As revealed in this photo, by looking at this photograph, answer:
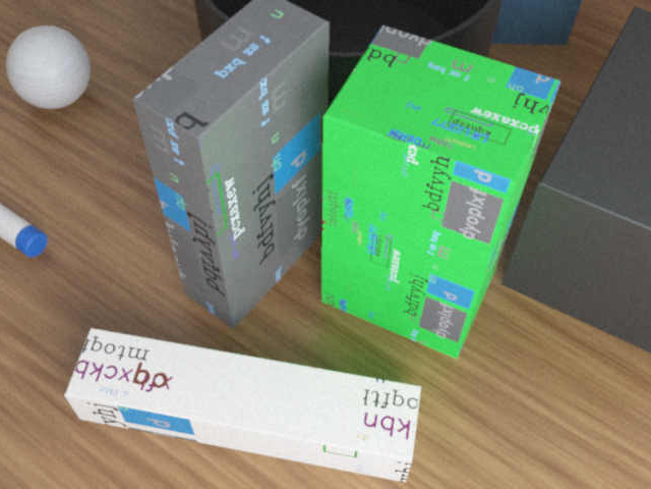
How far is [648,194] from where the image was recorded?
403 millimetres

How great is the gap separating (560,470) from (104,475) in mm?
242

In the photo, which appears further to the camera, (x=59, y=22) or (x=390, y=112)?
(x=59, y=22)

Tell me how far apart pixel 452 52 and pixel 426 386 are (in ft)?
0.61

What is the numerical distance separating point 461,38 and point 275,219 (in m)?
0.15

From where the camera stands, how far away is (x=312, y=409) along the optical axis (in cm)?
40.6

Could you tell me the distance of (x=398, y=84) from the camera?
1.172 feet

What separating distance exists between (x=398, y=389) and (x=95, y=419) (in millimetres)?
166

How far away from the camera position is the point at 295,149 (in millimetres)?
412

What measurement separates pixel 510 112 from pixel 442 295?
10.9cm

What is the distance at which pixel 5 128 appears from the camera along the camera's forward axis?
55.8 centimetres

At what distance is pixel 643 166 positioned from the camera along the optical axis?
1.355 ft

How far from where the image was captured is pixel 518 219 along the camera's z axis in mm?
517

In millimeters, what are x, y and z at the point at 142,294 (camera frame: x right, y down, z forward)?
(-112, 31, 483)

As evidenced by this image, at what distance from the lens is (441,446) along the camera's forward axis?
17.01 inches

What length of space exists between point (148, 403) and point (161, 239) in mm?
131

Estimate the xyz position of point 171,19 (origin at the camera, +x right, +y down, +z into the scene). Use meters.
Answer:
(-0.121, -0.177, 0.623)

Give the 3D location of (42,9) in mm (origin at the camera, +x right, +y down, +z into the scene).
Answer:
(-227, -188, 629)

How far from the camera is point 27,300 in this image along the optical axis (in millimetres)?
480
